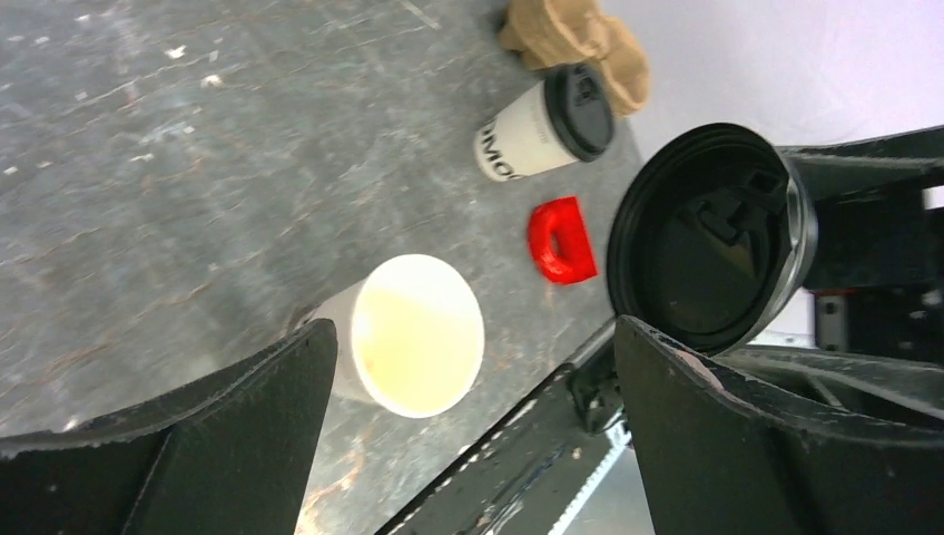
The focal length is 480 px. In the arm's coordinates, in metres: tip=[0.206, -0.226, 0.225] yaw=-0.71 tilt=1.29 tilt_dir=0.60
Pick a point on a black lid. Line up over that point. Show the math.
Black lid: pixel (574, 94)
Where the gripper would land: (245, 376)
Error right in the image ~ 0.193 m
Error up in the image ~ 0.236 m
Image right, in the arm's axes = (cos(yaw), sin(yaw)) = (cos(-0.71), sin(-0.71)) = (0.758, -0.652)
Image up, in the arm's axes = (-sin(yaw), cos(yaw)) = (0.652, 0.758)
Move = error right * image right + error up * image up = 0.193 * (0.758, -0.652) + 0.236 * (0.652, 0.758) = (0.300, 0.053) m
Target = tip + move = (0.206, -0.226) + (0.300, 0.053) = (0.506, -0.173) m
Distance to move = sqrt(0.300**2 + 0.053**2) = 0.305 m
Lined up already (within 0.02 m)? 0.305 >= 0.02, so no
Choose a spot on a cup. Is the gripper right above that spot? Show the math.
Cup: pixel (549, 133)
Where the gripper would land: (245, 376)
Error right in the image ~ 0.187 m
Error up in the image ~ 0.207 m
Image right, in the arm's axes = (cos(yaw), sin(yaw)) = (cos(-0.71), sin(-0.71)) = (0.758, -0.652)
Image up, in the arm's axes = (-sin(yaw), cos(yaw)) = (0.652, 0.758)
Move = error right * image right + error up * image up = 0.187 * (0.758, -0.652) + 0.207 * (0.652, 0.758) = (0.277, 0.035) m
Target = tip + move = (0.206, -0.226) + (0.277, 0.035) = (0.483, -0.191) m
Distance to move = sqrt(0.277**2 + 0.035**2) = 0.279 m
Lined up (within 0.02 m)? 0.279 >= 0.02, so no
